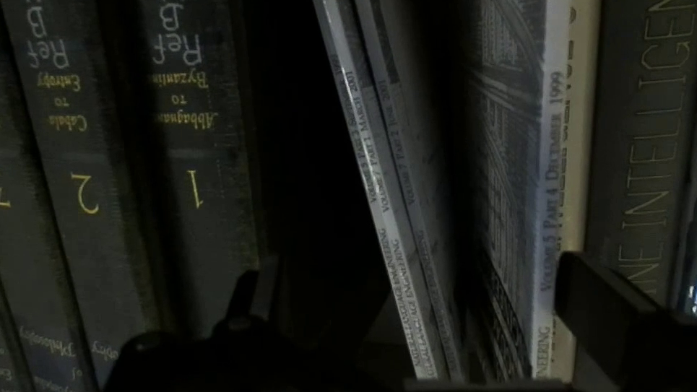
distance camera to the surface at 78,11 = 16.7 cm
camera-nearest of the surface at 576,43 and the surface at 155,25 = The surface at 155,25
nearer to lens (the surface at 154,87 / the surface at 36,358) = The surface at 154,87
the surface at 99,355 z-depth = 22.4 cm
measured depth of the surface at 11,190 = 20.4 cm
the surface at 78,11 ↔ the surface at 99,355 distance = 15.1 cm
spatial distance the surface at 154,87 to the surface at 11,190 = 8.3 cm
